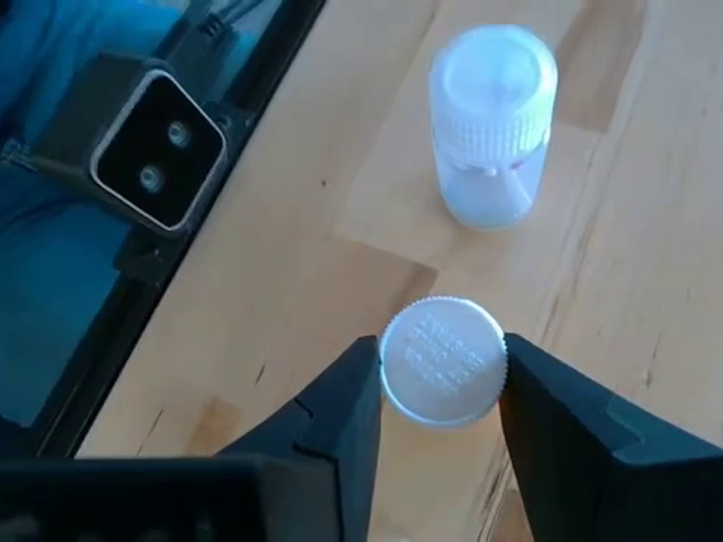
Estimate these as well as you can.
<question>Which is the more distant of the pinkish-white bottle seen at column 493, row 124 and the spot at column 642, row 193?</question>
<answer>spot at column 642, row 193</answer>
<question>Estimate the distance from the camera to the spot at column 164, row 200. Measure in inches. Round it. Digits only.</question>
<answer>7</answer>
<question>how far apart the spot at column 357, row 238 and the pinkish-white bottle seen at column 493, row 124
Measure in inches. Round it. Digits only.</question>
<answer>3</answer>
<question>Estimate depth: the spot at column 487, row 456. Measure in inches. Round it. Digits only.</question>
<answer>6</answer>
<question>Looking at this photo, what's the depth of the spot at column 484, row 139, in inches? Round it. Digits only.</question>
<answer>5</answer>
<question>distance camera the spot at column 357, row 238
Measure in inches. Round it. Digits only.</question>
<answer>7</answer>
